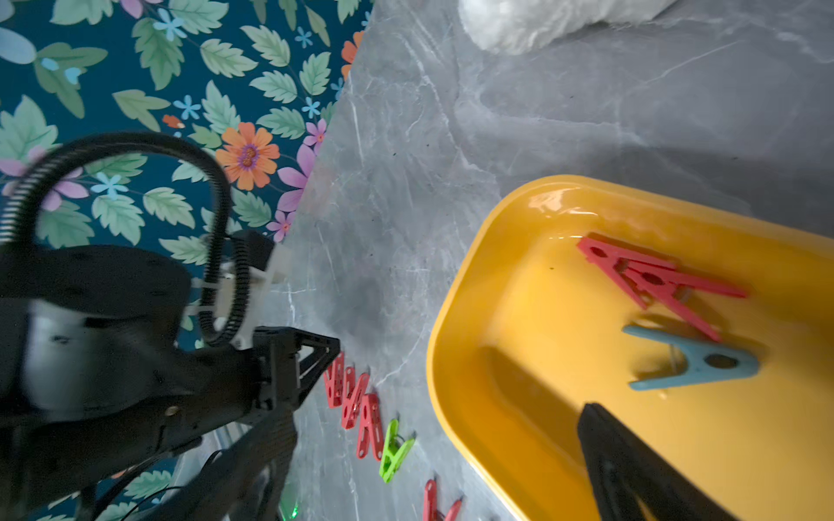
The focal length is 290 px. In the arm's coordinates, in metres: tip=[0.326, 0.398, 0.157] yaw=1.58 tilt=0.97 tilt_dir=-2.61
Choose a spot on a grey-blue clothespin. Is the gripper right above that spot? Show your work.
Grey-blue clothespin: pixel (716, 362)
Where the gripper would land: (551, 391)
Gap right in the picture ≈ 0.088 m
Gap up in the picture ≈ 0.017 m
Picture right, in the arm's axes = (cos(yaw), sin(yaw)) = (cos(1.58), sin(1.58)) = (-0.009, 1.000)
Picture up, in the arm's axes = (-sin(yaw), cos(yaw)) = (-1.000, -0.009)
Move = gap right × picture right + gap up × picture up = 0.088 × (-0.009, 1.000) + 0.017 × (-1.000, -0.009) = (-0.018, 0.088) m
Goal = tip + move = (0.326, 0.398) + (-0.018, 0.088) = (0.308, 0.486) m
Distance to move = √((-0.018)² + 0.088²) = 0.090 m
Lined up (within 0.02 m)? 0.090 ≥ 0.02, so no
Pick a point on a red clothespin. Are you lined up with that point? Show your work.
Red clothespin: pixel (430, 498)
Where the gripper would land: (551, 391)
Gap right in the picture ≈ -0.105 m
Gap up in the picture ≈ -0.080 m
Picture right, in the arm's axes = (cos(yaw), sin(yaw)) = (cos(1.58), sin(1.58)) = (-0.009, 1.000)
Picture up, in the arm's axes = (-sin(yaw), cos(yaw)) = (-1.000, -0.009)
Move = gap right × picture right + gap up × picture up = -0.105 × (-0.009, 1.000) + (-0.080) × (-1.000, -0.009) = (0.081, -0.104) m
Goal = tip + move = (0.326, 0.398) + (0.081, -0.104) = (0.407, 0.294) m
Distance to move = √(0.081² + (-0.104)²) = 0.132 m
Lined up (within 0.02 m)? 0.132 ≥ 0.02, so no
